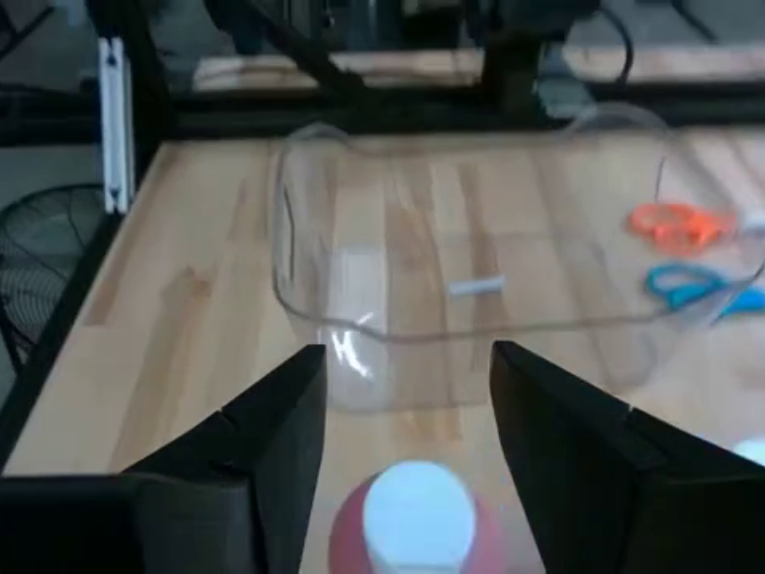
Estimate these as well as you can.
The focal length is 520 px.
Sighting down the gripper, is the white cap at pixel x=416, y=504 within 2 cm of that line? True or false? false
